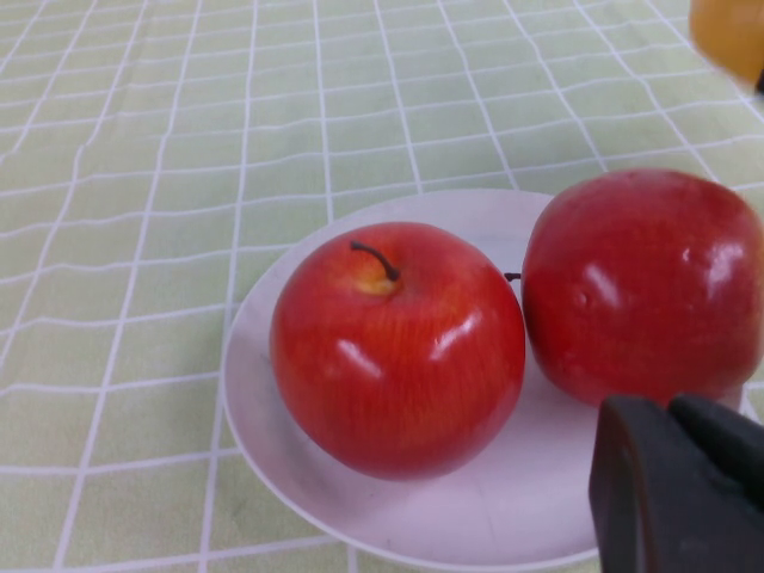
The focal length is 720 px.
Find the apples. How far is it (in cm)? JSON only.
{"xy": [399, 346], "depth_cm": 19.9}
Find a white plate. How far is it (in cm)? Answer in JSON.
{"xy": [394, 515], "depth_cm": 23.6}
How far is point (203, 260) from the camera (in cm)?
34.9
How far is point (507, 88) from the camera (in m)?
0.450
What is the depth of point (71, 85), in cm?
51.1
